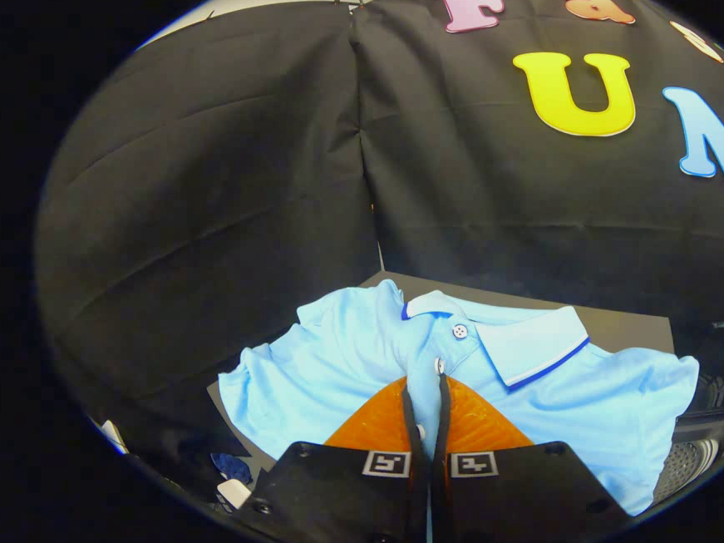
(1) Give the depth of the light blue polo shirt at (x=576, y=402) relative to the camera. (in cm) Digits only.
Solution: 11.1
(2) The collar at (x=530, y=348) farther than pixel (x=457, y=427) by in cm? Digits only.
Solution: 7.8
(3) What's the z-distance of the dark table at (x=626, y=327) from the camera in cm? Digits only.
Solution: 16.0
